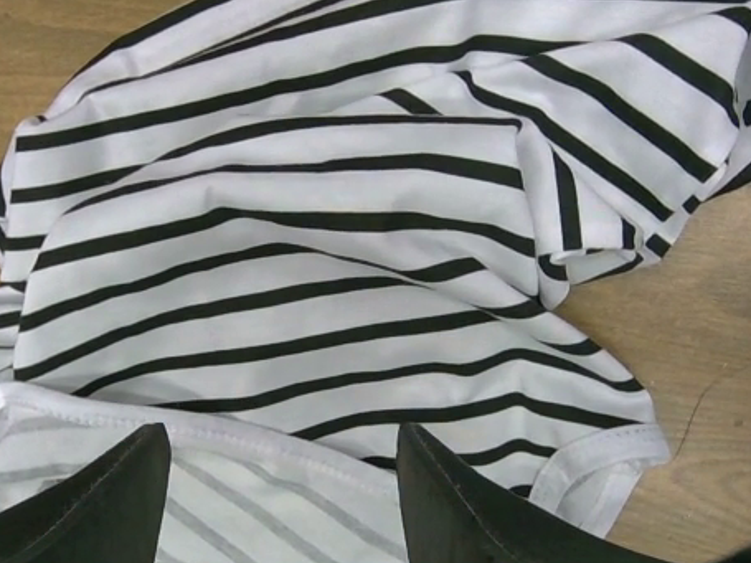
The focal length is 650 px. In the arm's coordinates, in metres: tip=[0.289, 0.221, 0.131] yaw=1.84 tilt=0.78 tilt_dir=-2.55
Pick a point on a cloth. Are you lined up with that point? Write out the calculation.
Cloth: at (304, 217)
Where the gripper would land if lowered vertically: (361, 375)
Error right in the image ≈ -0.009 m
Error up in the image ≈ 0.053 m
Image right, in the arm's axes = (cos(yaw), sin(yaw)) = (cos(1.84), sin(1.84)) = (-0.266, 0.964)
Image up, in the arm's axes = (-sin(yaw), cos(yaw)) = (-0.964, -0.266)
Move = error right × image right + error up × image up = -0.009 × (-0.266, 0.964) + 0.053 × (-0.964, -0.266) = (-0.049, -0.023) m
Target = tip + move = (0.289, 0.221) + (-0.049, -0.023) = (0.240, 0.198) m
Length of the move = √((-0.049)² + (-0.023)²) = 0.054 m
Lined up (within 0.02 m)? 0.054 ≥ 0.02, so no
